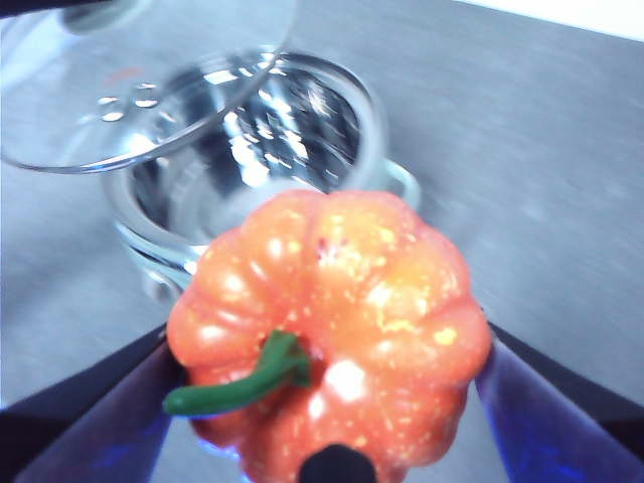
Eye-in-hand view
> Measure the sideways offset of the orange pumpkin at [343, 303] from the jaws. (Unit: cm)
Right 0.3 cm
